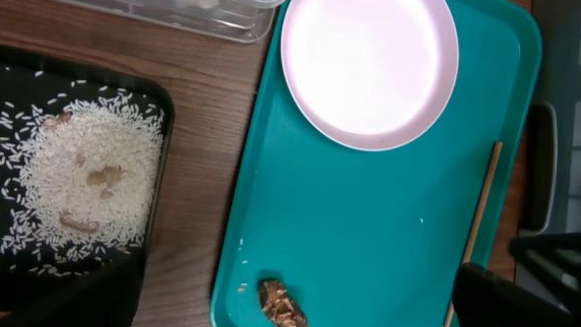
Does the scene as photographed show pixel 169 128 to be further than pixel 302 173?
No

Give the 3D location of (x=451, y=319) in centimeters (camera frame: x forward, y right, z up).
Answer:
(38.9, 19.3, -18.6)

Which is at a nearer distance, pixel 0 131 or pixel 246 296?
pixel 0 131

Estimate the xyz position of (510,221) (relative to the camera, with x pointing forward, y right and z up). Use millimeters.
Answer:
(404, 276, -73)

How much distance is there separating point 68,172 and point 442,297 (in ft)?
1.335

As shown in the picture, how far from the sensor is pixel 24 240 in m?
0.270

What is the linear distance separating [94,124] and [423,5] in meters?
0.326

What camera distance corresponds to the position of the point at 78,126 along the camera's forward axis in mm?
270

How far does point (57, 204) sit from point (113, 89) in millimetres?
104

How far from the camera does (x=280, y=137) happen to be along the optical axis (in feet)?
1.033

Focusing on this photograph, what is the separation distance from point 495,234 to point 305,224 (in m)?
0.231

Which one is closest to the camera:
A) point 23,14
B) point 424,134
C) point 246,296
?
point 23,14

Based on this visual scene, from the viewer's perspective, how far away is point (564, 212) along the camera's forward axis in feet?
1.176

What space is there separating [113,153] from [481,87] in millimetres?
385

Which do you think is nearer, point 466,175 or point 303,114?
point 303,114

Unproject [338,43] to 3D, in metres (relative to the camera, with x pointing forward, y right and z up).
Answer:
(0.314, 0.046, 0.116)

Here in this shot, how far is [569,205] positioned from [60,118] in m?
0.507

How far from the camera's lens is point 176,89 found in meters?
0.290

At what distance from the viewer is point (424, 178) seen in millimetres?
360

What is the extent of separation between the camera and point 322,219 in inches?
13.20

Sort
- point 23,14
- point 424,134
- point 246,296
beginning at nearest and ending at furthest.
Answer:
point 23,14 < point 246,296 < point 424,134

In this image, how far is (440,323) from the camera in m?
0.388

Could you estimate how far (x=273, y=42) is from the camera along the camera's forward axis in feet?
0.959
